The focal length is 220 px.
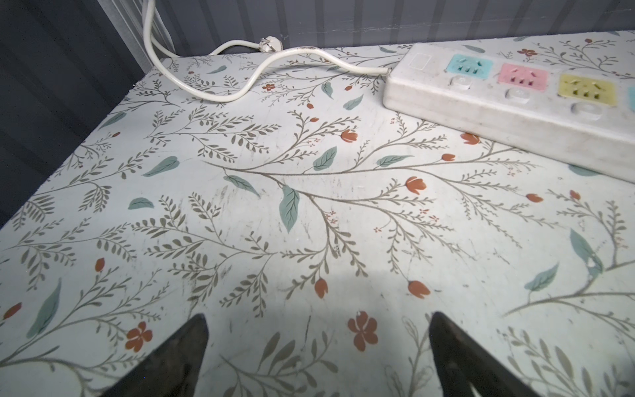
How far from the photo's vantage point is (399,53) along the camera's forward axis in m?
0.292

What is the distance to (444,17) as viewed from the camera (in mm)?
323

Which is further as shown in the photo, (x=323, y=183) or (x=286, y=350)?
(x=323, y=183)

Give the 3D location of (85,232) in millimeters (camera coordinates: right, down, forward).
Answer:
(-180, 25, 172)

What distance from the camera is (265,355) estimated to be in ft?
0.389

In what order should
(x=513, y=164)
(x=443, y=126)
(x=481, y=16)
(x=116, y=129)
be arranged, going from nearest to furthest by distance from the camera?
(x=513, y=164) → (x=443, y=126) → (x=116, y=129) → (x=481, y=16)

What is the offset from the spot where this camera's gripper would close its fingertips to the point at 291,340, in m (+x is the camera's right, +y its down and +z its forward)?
(-0.014, 0.022, 0.027)

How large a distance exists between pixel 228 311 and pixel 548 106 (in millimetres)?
260

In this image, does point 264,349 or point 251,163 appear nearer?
point 264,349

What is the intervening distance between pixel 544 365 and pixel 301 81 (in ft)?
0.970

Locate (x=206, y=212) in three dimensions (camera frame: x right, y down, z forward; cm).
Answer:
(-8.7, 1.0, 17.4)

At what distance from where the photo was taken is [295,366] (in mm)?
115

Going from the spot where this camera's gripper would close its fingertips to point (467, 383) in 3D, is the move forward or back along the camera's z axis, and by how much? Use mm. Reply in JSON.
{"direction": "back", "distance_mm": 21}

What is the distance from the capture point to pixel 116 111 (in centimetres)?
26.5

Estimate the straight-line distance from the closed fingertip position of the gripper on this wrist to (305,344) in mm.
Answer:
35

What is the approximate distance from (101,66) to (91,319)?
0.319m

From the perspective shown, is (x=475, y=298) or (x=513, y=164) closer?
(x=475, y=298)

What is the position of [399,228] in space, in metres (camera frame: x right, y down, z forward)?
(0.056, 0.019, 0.153)

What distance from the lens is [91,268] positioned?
15.4 centimetres

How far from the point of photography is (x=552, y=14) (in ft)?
1.023

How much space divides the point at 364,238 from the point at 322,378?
7.7 cm

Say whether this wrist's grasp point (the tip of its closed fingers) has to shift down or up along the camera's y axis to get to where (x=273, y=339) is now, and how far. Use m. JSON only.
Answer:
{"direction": "down", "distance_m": 0.021}

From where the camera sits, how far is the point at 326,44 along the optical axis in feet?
1.181

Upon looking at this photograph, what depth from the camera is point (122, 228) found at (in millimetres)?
171

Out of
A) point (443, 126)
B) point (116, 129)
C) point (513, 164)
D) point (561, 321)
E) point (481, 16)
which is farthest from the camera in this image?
point (481, 16)

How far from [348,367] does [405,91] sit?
0.669 ft

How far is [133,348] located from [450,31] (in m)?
0.485
